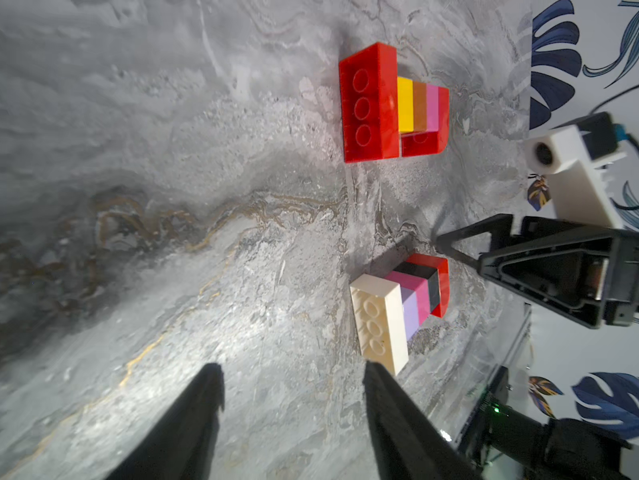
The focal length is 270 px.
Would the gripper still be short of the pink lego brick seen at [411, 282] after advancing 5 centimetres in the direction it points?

yes

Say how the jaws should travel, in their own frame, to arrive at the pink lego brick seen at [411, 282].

The fingertips will meet the pink lego brick seen at [411, 282] after a gripper-frame move of 10 centimetres to the right, 5 centimetres down and 12 centimetres forward.

